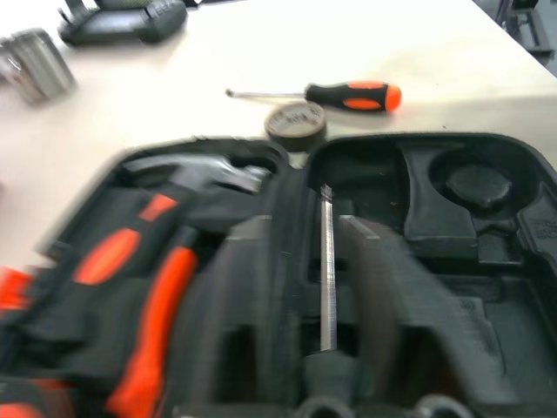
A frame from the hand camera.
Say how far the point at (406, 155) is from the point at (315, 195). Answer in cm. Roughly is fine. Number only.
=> 6
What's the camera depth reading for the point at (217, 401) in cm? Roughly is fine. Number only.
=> 5
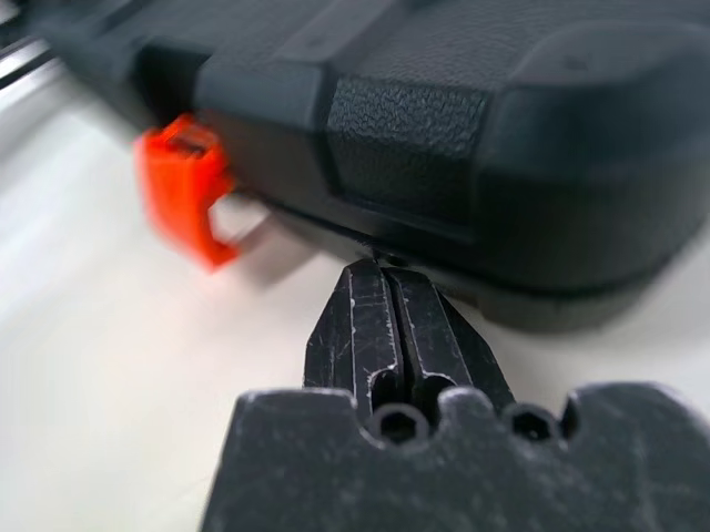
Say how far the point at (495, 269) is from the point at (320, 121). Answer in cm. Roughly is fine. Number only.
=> 4
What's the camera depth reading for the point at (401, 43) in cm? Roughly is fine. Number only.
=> 7
